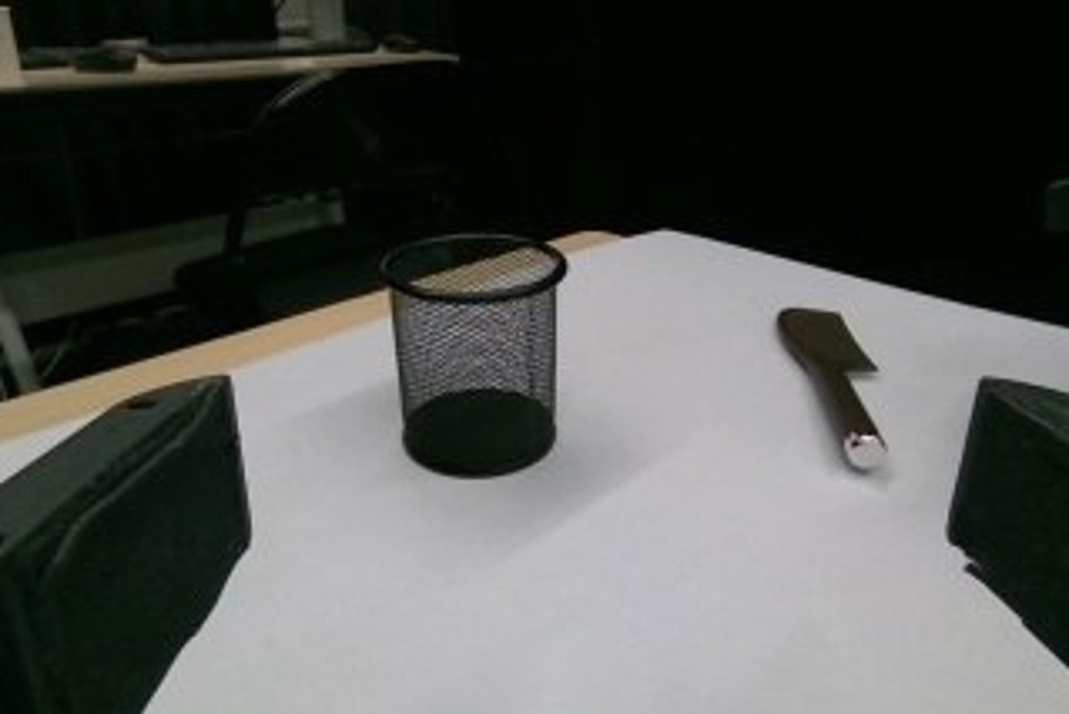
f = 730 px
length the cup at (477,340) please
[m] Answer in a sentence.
The physical length of the cup at (477,340) comes to roughly 0.125 m.
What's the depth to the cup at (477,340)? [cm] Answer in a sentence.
The cup at (477,340) appears at a camera distance of 32.9 cm.
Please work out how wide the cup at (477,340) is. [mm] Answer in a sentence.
To grasp the cup at (477,340), the gripper must open about 76 mm.
